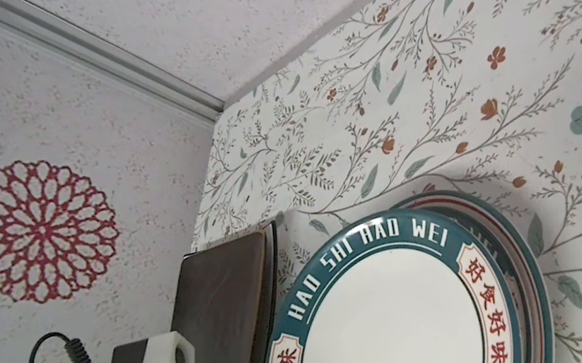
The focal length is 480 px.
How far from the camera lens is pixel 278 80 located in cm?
64.4

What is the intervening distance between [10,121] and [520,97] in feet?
2.09

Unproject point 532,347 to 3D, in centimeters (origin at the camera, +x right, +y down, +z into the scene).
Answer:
(12.5, 8.1, 21.9)

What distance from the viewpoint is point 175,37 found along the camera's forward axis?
72.3 cm

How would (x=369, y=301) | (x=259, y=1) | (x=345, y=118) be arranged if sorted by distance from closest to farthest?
(x=369, y=301)
(x=345, y=118)
(x=259, y=1)

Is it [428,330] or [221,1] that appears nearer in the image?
[428,330]

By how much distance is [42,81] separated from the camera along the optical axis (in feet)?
2.43

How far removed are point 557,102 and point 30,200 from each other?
0.64 meters

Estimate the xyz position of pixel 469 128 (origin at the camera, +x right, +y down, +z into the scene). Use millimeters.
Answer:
(134, -37, 339)

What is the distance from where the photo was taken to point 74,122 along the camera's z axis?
0.75m

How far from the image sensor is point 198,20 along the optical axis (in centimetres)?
68.2

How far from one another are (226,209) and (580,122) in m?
0.48

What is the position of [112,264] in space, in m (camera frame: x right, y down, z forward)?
(-0.234, 0.112, 0.727)

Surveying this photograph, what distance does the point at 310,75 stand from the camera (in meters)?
0.58

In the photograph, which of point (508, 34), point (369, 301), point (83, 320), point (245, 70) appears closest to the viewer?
point (369, 301)

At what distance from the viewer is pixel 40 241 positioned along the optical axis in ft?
2.26

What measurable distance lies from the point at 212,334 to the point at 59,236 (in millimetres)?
290

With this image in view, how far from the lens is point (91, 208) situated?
73.1cm

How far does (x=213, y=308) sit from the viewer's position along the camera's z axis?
0.53m

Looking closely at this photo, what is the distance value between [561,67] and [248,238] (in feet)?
1.10

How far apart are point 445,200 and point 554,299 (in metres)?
0.09

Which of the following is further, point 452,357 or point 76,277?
point 76,277

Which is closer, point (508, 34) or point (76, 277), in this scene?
point (508, 34)
